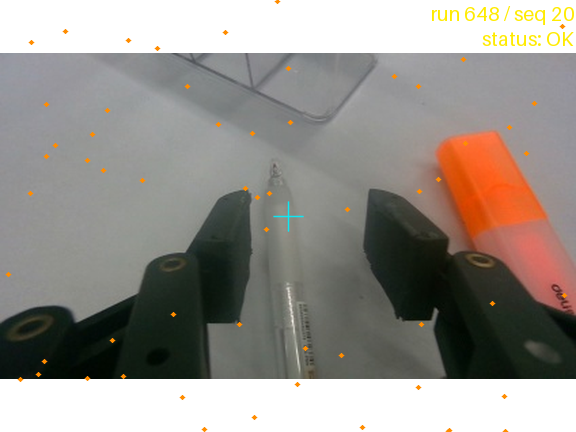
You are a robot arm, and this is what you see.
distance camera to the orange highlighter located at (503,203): 10.3 centimeters
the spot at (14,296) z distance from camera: 11.0 centimeters
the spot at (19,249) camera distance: 11.8 centimeters
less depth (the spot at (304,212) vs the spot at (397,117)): the spot at (304,212)
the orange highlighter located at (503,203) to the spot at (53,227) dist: 17.4 centimeters
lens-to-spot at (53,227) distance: 12.2 centimeters
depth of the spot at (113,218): 12.3 centimeters
